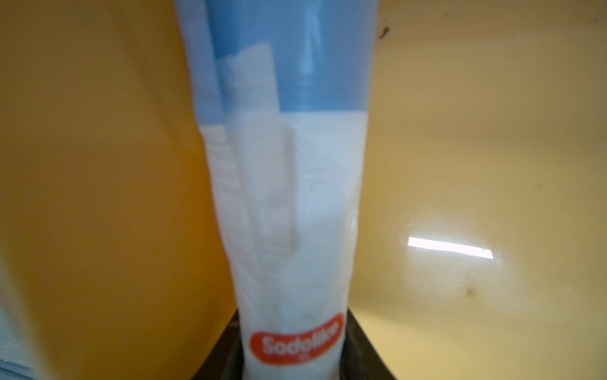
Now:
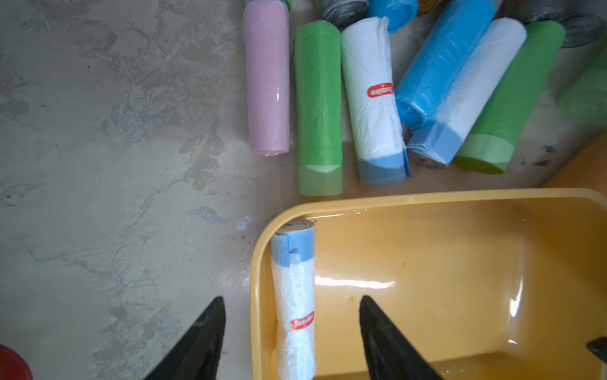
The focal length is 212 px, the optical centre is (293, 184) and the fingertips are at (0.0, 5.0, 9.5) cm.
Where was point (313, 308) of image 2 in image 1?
[341, 300]
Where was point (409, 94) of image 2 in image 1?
out of view
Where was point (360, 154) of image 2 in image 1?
out of view
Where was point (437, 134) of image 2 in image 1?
out of view
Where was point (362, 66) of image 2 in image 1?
out of view
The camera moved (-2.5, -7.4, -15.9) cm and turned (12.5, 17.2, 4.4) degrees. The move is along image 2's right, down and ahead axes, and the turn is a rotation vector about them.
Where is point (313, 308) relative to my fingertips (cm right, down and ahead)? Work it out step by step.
Match in image 1: (341, 300)
Lens distortion: small, but non-square pixels can throw off triangulation
Estimated depth ≈ 21.4 cm
Right of the camera ≈ 2.0 cm
Down from the camera ≈ 11.7 cm
Offset = (right, down, depth) - fingertips = (2.0, 11.7, 21.4) - (0.0, 5.0, 9.5) = (2.0, 6.7, 11.9) cm
Is that point where the fingertips would close? no
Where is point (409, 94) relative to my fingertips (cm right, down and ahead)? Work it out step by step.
Match in image 1: out of view, so can't triangulate
Estimated depth ≈ 20.7 cm
Right of the camera ≈ 11.4 cm
Down from the camera ≈ -8.2 cm
Offset = (right, down, depth) - fingertips = (11.4, -8.2, 20.7) - (0.0, 5.0, 9.5) = (11.4, -13.2, 11.2) cm
Is that point where the fingertips would close? no
